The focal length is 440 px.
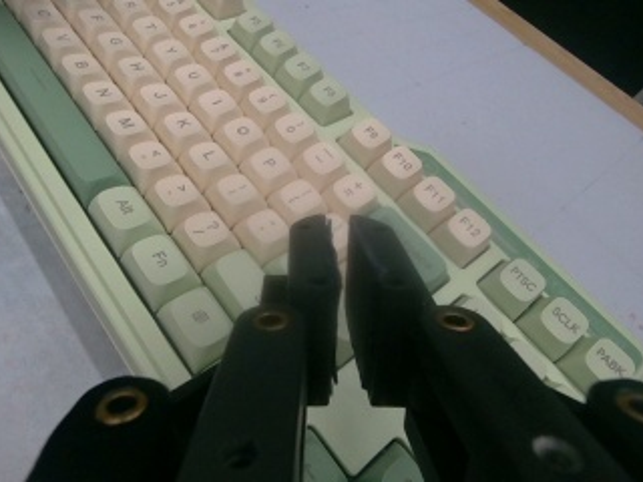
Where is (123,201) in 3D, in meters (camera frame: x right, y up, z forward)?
(-0.067, 0.013, 0.144)

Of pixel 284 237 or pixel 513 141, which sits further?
pixel 513 141

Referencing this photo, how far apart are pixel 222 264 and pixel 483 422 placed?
102 millimetres

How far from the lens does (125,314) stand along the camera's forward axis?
13.1cm

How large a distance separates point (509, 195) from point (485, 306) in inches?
4.81

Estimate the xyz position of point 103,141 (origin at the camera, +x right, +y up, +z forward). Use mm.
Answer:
(-84, 38, 163)

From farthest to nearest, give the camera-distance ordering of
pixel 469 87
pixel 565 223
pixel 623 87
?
pixel 623 87 → pixel 469 87 → pixel 565 223

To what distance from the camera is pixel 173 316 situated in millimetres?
128

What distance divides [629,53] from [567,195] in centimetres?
148.4

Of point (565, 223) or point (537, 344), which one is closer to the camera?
point (537, 344)

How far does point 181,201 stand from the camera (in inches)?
5.86

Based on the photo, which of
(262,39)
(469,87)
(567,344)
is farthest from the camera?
(469,87)

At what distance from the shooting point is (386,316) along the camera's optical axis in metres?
0.08

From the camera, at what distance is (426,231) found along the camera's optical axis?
6.84 inches

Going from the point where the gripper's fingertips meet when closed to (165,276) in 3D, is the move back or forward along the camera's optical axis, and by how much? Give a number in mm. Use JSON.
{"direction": "forward", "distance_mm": 20}

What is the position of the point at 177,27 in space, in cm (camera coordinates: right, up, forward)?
(-6.8, 10.0, 20.1)

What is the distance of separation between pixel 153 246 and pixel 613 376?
0.16m

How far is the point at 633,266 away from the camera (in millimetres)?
250

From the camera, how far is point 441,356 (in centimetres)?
6.5

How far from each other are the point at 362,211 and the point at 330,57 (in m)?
0.16

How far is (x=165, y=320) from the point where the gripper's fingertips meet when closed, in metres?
0.06

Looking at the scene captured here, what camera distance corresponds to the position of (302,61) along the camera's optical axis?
0.662 feet

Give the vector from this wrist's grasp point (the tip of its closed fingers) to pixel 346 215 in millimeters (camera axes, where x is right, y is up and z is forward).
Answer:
(5, 16, 53)

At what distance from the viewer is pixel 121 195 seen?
0.476 ft

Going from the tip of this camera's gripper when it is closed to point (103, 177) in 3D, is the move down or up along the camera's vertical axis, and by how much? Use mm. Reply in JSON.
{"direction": "up", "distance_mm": 28}

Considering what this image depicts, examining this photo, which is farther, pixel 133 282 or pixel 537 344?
pixel 537 344

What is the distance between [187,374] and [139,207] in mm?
58
